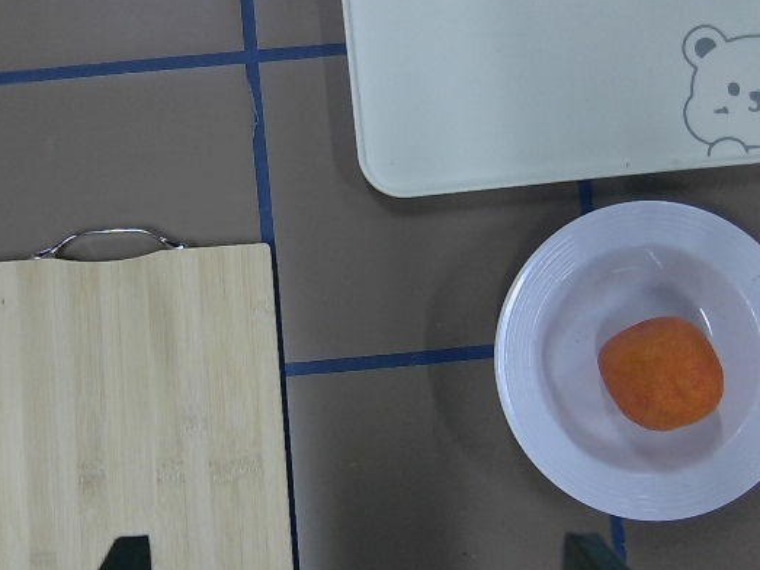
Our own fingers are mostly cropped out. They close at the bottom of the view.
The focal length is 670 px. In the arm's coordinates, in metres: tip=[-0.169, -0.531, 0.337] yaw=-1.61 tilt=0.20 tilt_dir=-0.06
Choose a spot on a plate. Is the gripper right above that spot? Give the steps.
Plate: at (629, 263)
Spot straight below the gripper: (318, 427)
Error right in the picture ≈ 0.229 m
Error up in the picture ≈ 0.115 m
Picture right, in the arm's axes = (cos(yaw), sin(yaw)) = (cos(-1.61), sin(-1.61)) = (-0.039, -0.999)
Picture up, in the arm's axes = (-sin(yaw), cos(yaw)) = (0.999, -0.039)
Move = error right × picture right + error up × picture up = 0.229 × (-0.039, -0.999) + 0.115 × (0.999, -0.039) = (0.106, -0.233) m
New position = tip + move = (-0.169, -0.531) + (0.106, -0.233) = (-0.063, -0.764) m
Length of the move = √(0.106² + (-0.233)²) = 0.256 m
Lined up (within 0.02 m)? 0.256 ≥ 0.02, so no
